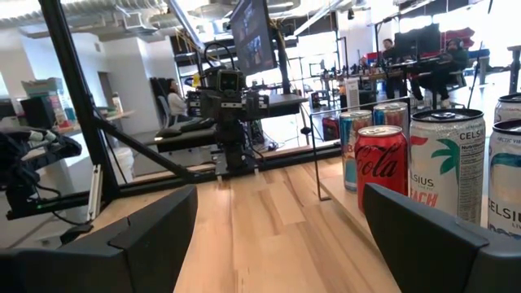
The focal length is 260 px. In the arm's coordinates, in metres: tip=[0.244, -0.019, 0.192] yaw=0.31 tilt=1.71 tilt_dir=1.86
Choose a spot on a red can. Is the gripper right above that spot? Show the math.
Red can: pixel (380, 146)
Spot straight below the gripper: below the picture
Offset right in the picture: about 0.137 m
Offset up in the picture: about 0.217 m
Picture right, in the arm's axes = (cos(yaw), sin(yaw)) = (cos(0.31), sin(0.31)) = (0.952, 0.305)
Picture up, in the arm's axes = (-sin(yaw), cos(yaw)) = (-0.305, 0.952)
Move = offset right * picture right + offset up * picture up = 0.137 * (0.952, 0.305) + 0.217 * (-0.305, 0.952) = (0.064, 0.248) m
Goal = tip + move = (0.244, -0.019) + (0.064, 0.248) = (0.308, 0.229) m
Distance to move = sqrt(0.064^2 + 0.248^2) = 0.256 m
Lined up (within 0.02 m)? 0.256 >= 0.02, so no
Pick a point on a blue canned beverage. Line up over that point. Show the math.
Blue canned beverage: pixel (391, 113)
Spot straight below the gripper: below the picture
Offset right in the picture: about 0.209 m
Offset up in the picture: about 0.332 m
Picture right, in the arm's axes = (cos(yaw), sin(yaw)) = (cos(0.31), sin(0.31)) = (0.952, 0.305)
Picture up, in the arm's axes = (-sin(yaw), cos(yaw)) = (-0.305, 0.952)
Move = offset right * picture right + offset up * picture up = 0.209 * (0.952, 0.305) + 0.332 * (-0.305, 0.952) = (0.098, 0.380) m
Goal = tip + move = (0.244, -0.019) + (0.098, 0.380) = (0.342, 0.361) m
Distance to move = sqrt(0.098^2 + 0.380^2) = 0.392 m
Lined up before the move (within 0.02 m)? 0.392 >= 0.02, so no
